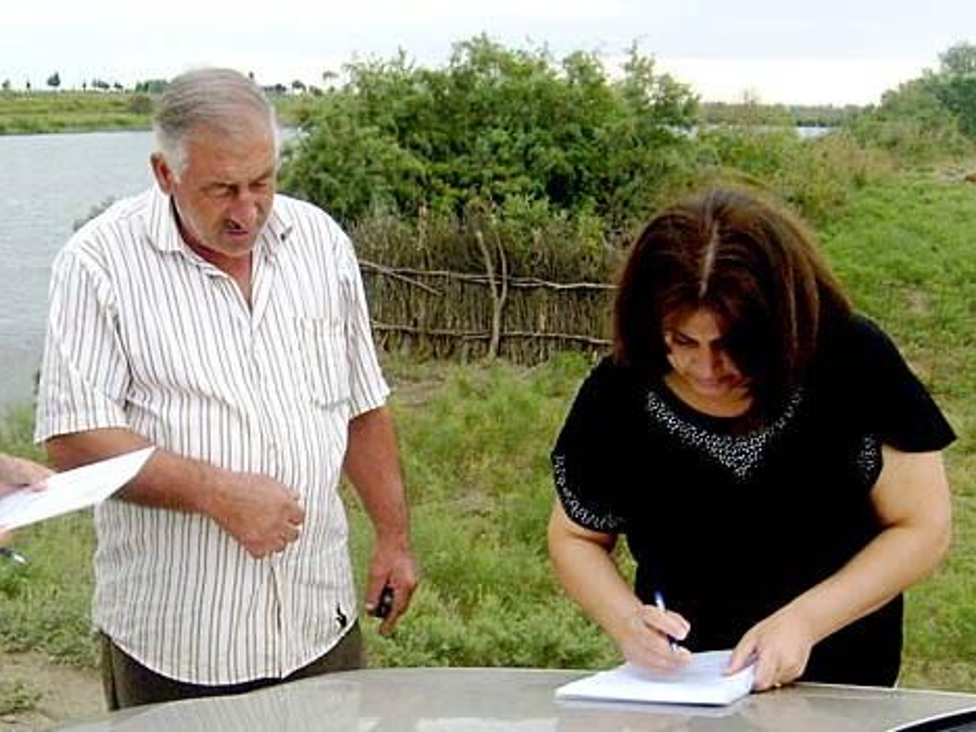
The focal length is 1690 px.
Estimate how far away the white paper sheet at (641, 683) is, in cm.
214.6
